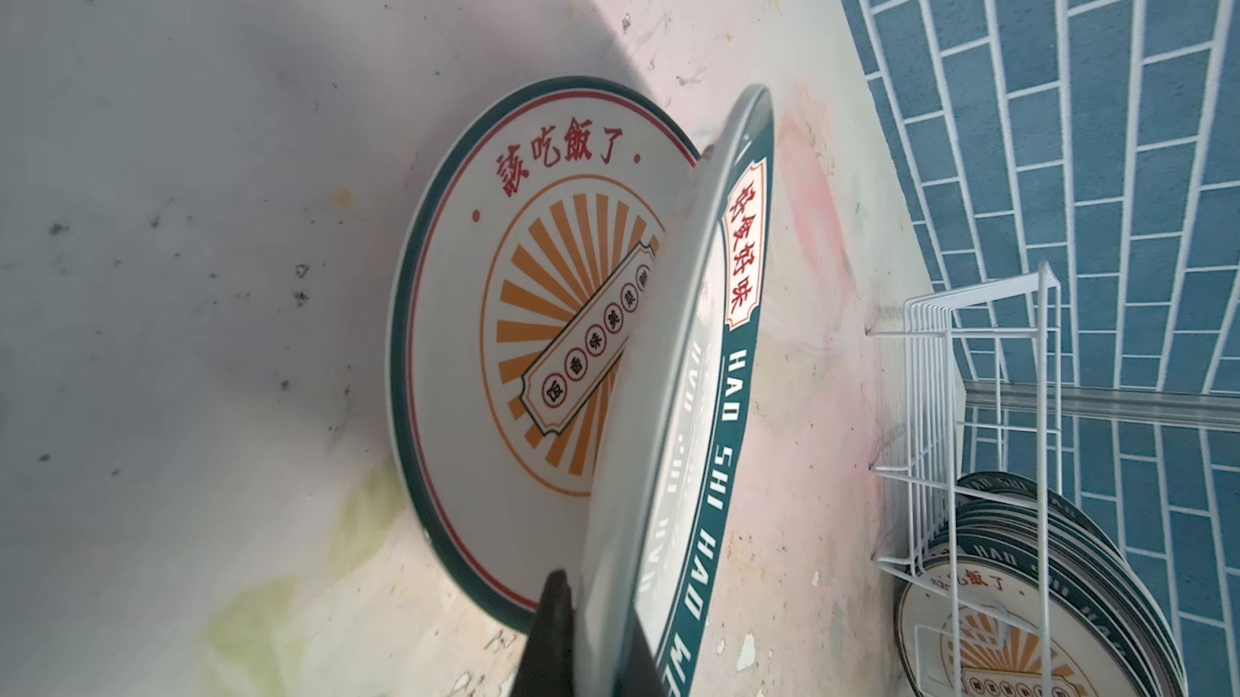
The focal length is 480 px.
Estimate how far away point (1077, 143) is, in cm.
45.6
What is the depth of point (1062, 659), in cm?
36.9
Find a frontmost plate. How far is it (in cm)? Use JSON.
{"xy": [535, 248], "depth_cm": 16.0}
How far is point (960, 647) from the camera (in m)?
0.42
